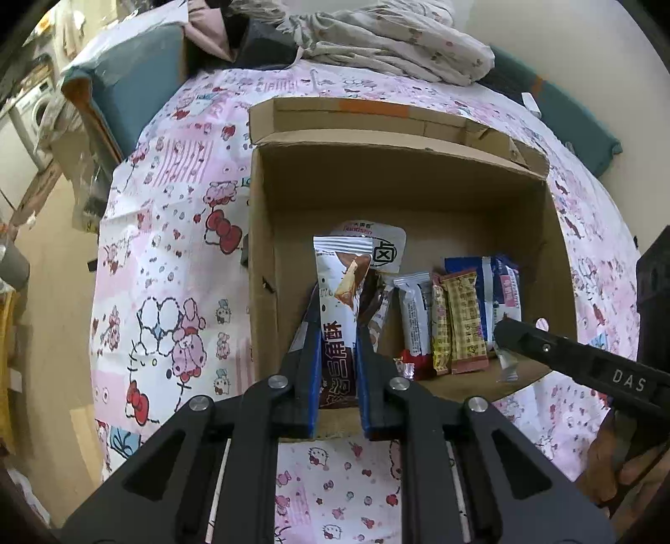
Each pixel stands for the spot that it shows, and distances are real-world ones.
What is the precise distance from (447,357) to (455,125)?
326 millimetres

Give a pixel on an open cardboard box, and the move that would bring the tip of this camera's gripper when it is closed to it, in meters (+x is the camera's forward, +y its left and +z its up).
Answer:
(552, 234), offset (0.064, -0.223, 0.070)

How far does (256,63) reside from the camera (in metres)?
0.561

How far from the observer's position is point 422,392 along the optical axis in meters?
0.072

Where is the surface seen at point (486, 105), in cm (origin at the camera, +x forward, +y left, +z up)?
(66.9, -53.7, 58.3)

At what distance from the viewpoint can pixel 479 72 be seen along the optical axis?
0.685 m

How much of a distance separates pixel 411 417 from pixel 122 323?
0.981 ft

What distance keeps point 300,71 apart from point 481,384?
0.832 metres

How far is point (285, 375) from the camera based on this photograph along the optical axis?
0.083m

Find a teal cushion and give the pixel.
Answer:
[134, 84]

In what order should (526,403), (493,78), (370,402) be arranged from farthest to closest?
1. (493,78)
2. (526,403)
3. (370,402)

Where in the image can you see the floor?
(45,250)

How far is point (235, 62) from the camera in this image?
541mm

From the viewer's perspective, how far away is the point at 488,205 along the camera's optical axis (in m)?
0.256

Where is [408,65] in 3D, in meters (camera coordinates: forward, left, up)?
(0.656, -0.245, 0.696)

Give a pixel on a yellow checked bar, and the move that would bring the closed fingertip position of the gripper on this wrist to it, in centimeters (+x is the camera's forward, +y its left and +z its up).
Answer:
(462, 317), offset (8.8, -11.9, -1.2)

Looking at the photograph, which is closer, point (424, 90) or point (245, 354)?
point (245, 354)

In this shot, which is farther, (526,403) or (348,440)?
(526,403)

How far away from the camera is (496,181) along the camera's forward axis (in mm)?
206

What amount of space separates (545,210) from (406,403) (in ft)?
0.847

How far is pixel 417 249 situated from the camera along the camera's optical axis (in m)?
0.260

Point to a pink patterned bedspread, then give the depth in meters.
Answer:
[167, 234], 0.265 meters
